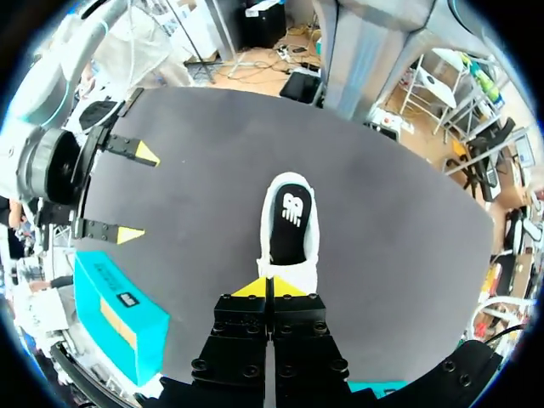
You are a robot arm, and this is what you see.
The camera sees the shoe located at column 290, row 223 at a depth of 11.6 inches.
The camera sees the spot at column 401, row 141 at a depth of 42.3 inches.
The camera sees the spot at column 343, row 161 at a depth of 14.6 inches.
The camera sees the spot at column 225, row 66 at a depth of 56.0 inches.
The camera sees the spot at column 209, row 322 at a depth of 13.9 inches.
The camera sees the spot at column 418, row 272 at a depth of 12.1 inches.
